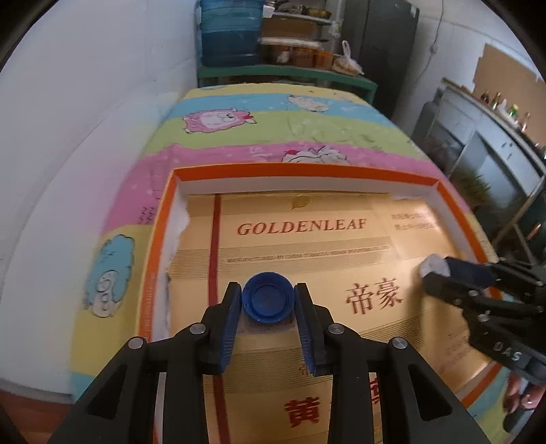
The real-world distance between the blue bottle cap at (268, 296) and the white cap at (434, 264) is approximately 14.5 cm.
From where the picture was taken, the blue bottle cap at (268, 296) is about 12.2 cm away.
From the lens, the white cap at (434, 264) is about 14.0 cm away.
In the depth comparison of point (172, 154) and point (254, 91), the closer one is point (172, 154).
The camera is separated from point (432, 279) by 12.6 cm.
The 3D distance between point (288, 254) and point (172, 154) comes to 19.5 cm.
